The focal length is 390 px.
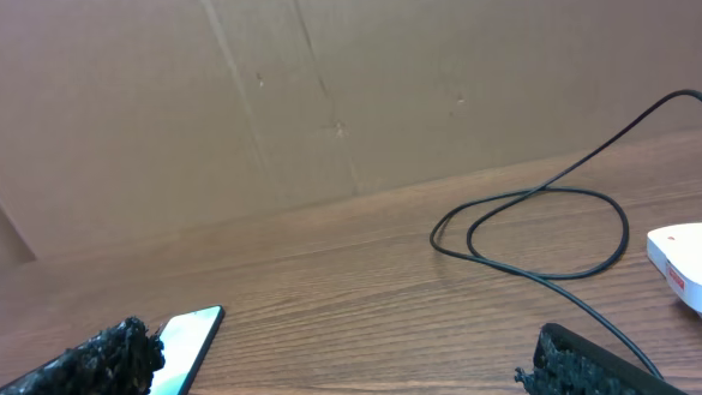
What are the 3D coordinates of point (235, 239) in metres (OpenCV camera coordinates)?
(-0.195, 0.071, 0.657)

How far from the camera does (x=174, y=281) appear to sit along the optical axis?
1.941 feet

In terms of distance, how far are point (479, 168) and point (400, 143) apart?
0.129 metres

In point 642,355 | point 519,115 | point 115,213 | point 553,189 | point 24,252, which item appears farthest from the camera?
point 24,252

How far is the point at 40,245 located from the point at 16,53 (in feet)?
1.415

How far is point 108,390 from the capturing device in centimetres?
7.7

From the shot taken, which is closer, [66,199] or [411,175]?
[411,175]

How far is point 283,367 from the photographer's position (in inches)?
14.18

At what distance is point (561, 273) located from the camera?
0.357 meters

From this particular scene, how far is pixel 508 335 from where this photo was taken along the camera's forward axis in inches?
12.38

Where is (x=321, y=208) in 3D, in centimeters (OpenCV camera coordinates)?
(-5.1, 1.8, 66.5)

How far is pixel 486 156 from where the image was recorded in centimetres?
59.4

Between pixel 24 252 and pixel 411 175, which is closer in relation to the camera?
pixel 411 175

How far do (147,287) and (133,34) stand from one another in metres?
0.407

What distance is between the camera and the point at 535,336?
0.305 m

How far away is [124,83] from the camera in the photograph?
666 millimetres

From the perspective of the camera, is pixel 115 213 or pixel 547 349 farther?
pixel 115 213

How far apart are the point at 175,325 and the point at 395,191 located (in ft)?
1.204

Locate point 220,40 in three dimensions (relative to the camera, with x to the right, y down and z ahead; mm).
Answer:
(-203, -245, 602)

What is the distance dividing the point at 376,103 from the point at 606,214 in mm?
338

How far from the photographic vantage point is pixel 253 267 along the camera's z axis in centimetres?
55.4

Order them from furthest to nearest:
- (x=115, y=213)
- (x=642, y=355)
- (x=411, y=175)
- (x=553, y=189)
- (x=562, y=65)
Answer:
(x=115, y=213), (x=411, y=175), (x=562, y=65), (x=553, y=189), (x=642, y=355)

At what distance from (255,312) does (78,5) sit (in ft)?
1.901
